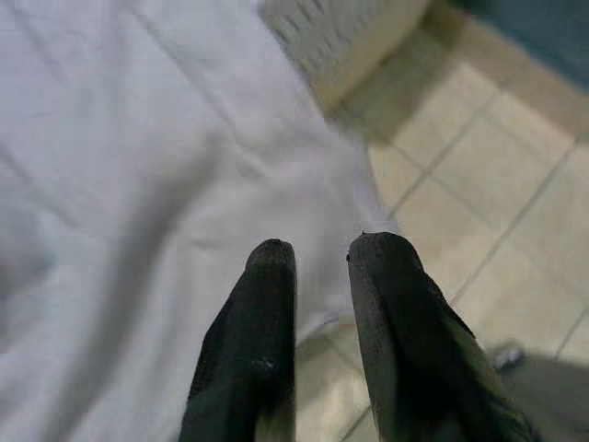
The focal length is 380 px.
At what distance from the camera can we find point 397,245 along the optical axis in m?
0.084

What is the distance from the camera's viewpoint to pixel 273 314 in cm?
6.5

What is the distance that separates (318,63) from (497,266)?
0.504 metres

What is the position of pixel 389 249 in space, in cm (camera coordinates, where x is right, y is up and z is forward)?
(2.0, -0.6, 8.3)

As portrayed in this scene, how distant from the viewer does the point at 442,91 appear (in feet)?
2.739

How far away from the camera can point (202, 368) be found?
2.46 inches

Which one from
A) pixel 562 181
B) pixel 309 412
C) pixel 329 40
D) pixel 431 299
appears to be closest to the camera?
pixel 431 299

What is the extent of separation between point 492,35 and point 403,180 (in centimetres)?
40.0

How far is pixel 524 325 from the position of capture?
0.666m

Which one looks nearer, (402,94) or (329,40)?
(329,40)

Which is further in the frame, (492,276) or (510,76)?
(510,76)

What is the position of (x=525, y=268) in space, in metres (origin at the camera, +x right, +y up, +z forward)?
(0.428, -0.089, 0.695)

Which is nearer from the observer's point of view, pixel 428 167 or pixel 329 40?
pixel 329 40

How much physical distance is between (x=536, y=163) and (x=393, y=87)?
1.119 feet

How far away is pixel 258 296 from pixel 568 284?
0.809m

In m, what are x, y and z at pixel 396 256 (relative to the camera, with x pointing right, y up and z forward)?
(0.021, -0.008, 0.080)

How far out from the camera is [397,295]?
68mm

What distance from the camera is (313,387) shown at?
636 millimetres

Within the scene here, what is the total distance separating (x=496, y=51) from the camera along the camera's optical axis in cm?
83.2

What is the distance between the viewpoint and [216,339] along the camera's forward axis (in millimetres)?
65

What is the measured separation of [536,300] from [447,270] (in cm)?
16.9

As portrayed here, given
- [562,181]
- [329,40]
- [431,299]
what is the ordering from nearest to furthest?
[431,299] < [329,40] < [562,181]
